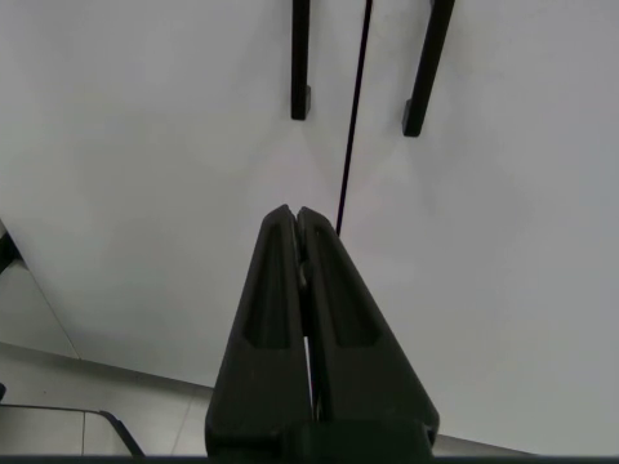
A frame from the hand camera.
Query: Compared with the point at (491, 261), is the point at (177, 273) farther from the camera? Write 1 for yes and 0 for no.
Result: 1
Query: Which is farther out, the point at (183, 102) or the white cabinet doors near (154, 169)?
Result: the white cabinet doors near (154, 169)
Query: Estimate depth: the point at (494, 423). (Unit: cm)
Result: 54.6 centimeters
Query: The point at (223, 235) nearer to the lens than the point at (552, 102)? Write 1 for yes and 0 for no.
Result: 0
Query: For this image, determine the depth of the point at (462, 117). (Unit: cm)
Result: 29.3 centimeters
Query: How far would I have to move to get from the point at (183, 102) to the white cabinet doors near (154, 169) in a straight line? (Unit: cm)
Result: 7.7 centimeters
